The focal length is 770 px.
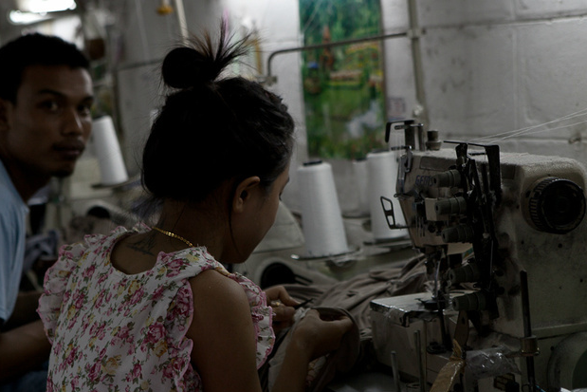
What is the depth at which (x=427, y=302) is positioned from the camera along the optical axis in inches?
57.8

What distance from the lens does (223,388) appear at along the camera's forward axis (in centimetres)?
116

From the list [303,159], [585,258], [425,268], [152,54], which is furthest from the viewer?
[152,54]

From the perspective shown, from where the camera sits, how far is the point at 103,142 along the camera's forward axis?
11.1ft

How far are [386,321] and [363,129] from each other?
126cm

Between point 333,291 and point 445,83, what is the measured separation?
88cm

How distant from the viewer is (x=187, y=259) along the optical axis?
1182 mm

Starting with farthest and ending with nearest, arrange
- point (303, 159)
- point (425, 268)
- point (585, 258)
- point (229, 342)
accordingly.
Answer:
1. point (303, 159)
2. point (425, 268)
3. point (585, 258)
4. point (229, 342)

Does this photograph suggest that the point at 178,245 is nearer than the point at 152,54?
Yes

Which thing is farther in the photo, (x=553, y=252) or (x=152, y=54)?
(x=152, y=54)

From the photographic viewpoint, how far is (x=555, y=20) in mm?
2040

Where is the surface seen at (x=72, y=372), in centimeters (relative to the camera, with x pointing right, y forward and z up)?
(-36, 124, -29)

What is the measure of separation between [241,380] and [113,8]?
3.79 metres

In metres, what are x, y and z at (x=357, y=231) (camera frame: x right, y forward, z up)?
(0.19, 2.35, -0.11)

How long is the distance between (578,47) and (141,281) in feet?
4.35

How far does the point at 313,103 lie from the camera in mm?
2955

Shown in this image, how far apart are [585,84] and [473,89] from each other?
0.40 meters

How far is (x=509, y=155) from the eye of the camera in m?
1.42

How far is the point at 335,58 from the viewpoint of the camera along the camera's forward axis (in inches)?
110

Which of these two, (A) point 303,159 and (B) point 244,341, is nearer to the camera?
(B) point 244,341

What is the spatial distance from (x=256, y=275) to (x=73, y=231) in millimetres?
988

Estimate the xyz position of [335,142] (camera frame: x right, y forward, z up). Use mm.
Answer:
(153, 2867, 195)

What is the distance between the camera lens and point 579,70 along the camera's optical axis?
198 cm
